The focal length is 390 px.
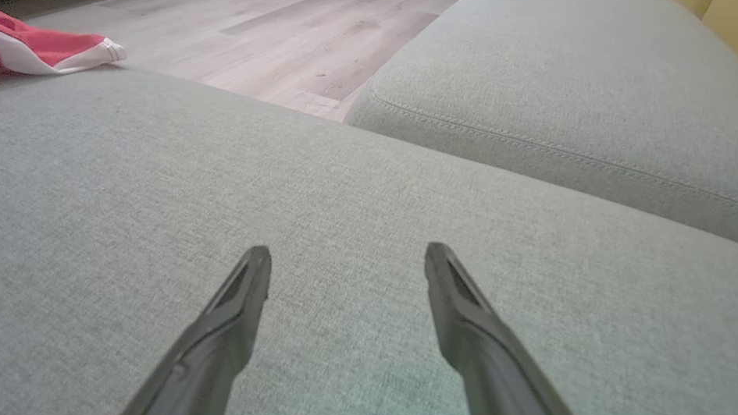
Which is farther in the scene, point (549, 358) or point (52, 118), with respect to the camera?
point (52, 118)

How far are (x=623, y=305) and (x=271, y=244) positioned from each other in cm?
16.2

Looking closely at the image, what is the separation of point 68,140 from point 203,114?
0.09m

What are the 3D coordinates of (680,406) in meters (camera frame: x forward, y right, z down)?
(0.139, 0.113, 0.072)

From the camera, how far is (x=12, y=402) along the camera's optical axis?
110 mm

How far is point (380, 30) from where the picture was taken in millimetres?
1783

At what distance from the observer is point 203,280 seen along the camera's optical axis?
15.5 cm

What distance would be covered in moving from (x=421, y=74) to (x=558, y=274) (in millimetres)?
334

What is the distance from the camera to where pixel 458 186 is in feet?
0.81

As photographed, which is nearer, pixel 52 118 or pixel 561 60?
pixel 52 118

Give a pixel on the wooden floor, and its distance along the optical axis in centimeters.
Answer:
(311, 15), 186.9 centimeters

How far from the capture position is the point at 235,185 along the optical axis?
21.0 centimetres

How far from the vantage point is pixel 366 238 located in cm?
18.7

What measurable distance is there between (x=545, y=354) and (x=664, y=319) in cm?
6.8

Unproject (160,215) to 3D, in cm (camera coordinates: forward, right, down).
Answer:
(18.3, -10.3, 0.4)

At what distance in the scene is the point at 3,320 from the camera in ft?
0.43

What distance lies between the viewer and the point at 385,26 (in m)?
1.83

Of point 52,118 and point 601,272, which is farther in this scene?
point 52,118
